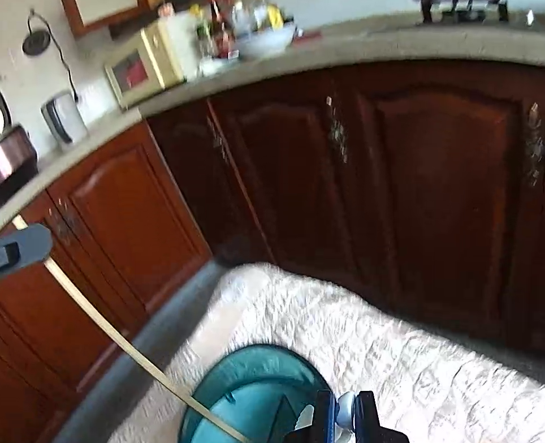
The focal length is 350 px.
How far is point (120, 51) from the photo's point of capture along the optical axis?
1.309 meters

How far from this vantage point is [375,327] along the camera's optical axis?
29.8 centimetres

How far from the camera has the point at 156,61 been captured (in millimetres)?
1241

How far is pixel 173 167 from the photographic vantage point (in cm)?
124.8

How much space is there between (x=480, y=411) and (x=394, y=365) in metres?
0.085

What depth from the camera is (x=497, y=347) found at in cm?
72.7

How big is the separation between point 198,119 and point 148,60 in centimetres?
52.7

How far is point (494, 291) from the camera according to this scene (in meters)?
0.657

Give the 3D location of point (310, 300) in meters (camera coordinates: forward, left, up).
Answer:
(0.357, -0.039, -0.082)

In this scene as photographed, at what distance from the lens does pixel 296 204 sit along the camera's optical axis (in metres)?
0.947

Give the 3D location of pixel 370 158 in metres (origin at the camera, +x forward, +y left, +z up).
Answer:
(0.706, -0.197, 0.137)

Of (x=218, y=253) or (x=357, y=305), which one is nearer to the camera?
(x=357, y=305)

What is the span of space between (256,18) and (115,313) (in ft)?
3.709

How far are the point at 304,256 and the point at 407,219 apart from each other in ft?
1.355

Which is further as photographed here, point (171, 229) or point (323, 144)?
point (171, 229)

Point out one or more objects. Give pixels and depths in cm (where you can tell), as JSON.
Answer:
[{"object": "quilted cloth", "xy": [503, 394], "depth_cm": 19.6}, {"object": "teal holder", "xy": [243, 411], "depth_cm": 22.7}, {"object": "small pale utensil", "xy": [346, 413]}]

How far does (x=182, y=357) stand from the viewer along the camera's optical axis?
1.315 ft

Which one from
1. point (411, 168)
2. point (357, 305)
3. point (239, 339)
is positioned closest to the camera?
point (357, 305)
